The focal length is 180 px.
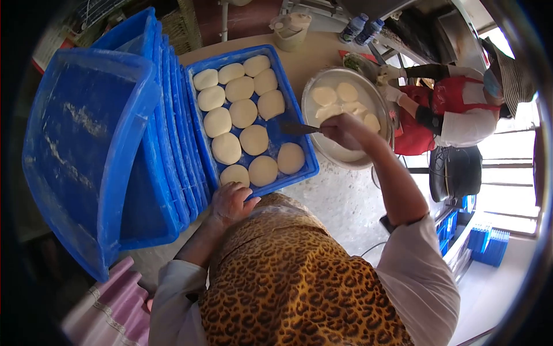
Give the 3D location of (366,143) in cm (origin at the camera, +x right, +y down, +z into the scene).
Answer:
(17.9, -4.9, 33.9)

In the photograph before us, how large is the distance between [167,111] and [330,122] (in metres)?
0.360

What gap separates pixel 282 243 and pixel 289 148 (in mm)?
320

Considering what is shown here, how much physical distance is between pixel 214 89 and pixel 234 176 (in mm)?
292

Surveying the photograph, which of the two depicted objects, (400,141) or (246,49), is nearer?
(246,49)

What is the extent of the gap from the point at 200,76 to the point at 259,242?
529 mm

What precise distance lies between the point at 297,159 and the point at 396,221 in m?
0.349

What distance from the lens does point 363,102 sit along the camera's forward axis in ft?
2.170

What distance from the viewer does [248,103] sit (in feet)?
1.792

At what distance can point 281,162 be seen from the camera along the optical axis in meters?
0.551

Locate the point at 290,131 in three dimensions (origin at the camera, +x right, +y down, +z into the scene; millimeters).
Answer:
(27, -92, 467)

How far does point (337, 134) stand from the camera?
0.385 meters

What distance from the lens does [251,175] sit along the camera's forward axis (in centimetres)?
53.7

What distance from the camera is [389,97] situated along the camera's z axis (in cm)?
66.6

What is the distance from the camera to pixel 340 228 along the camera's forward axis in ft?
4.874

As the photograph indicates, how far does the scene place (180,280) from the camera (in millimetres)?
253

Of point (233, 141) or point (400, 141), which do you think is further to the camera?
point (400, 141)

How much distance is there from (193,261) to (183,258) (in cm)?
2.7

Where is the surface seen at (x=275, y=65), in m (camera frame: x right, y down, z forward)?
(-0.017, -0.338, 0.528)

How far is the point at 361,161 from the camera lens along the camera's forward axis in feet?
1.824
